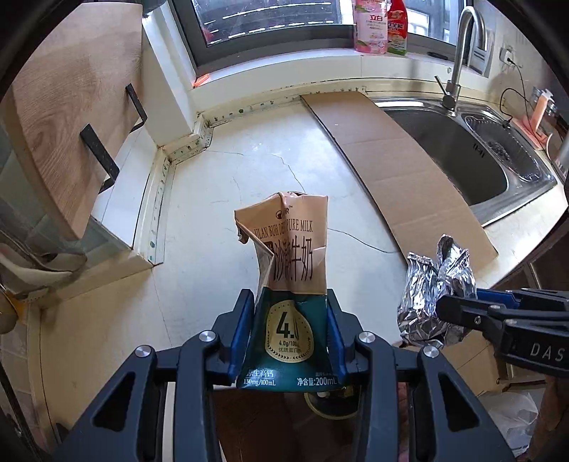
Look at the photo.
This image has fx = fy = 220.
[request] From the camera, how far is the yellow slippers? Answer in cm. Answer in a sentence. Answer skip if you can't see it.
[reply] skip
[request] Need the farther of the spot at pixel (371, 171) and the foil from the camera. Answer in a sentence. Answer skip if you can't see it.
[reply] Of the spot at pixel (371, 171) and the foil, the one with the larger depth is the spot at pixel (371, 171).
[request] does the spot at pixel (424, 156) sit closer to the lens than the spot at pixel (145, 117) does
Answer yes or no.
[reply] No
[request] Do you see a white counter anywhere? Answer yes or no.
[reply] Yes
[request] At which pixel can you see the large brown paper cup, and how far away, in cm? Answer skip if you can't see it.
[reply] skip
